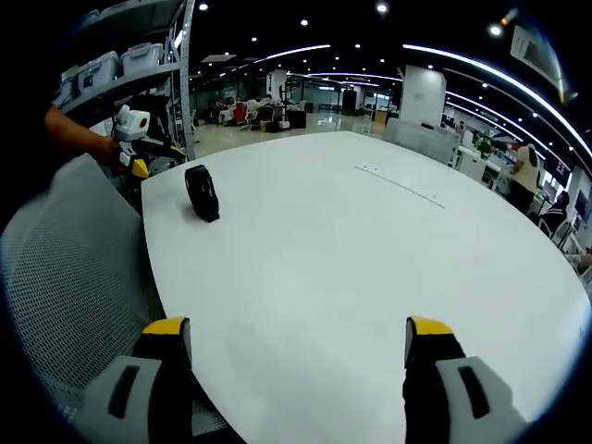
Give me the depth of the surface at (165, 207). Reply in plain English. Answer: I'd say 36.3 cm.
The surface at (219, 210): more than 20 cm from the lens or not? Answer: Yes.
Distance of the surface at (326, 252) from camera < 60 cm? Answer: Yes.
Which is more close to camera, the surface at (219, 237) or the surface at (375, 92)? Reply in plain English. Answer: That's the surface at (219, 237).
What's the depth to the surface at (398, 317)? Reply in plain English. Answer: I'd estimate 19.3 cm.
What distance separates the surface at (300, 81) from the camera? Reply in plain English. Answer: Estimated at 513.4 cm.
